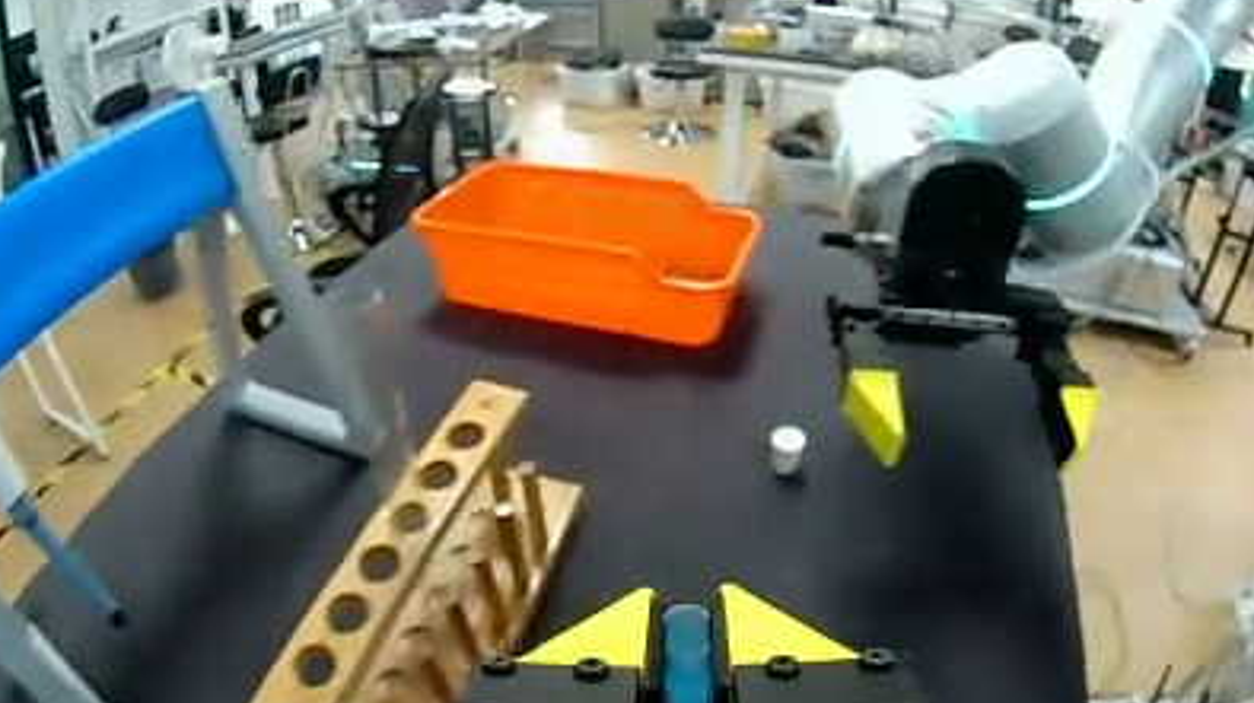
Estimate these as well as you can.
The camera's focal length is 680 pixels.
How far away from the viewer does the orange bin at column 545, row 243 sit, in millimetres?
Looks like 528 millimetres.

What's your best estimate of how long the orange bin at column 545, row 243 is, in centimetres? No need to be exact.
Around 31 centimetres long.

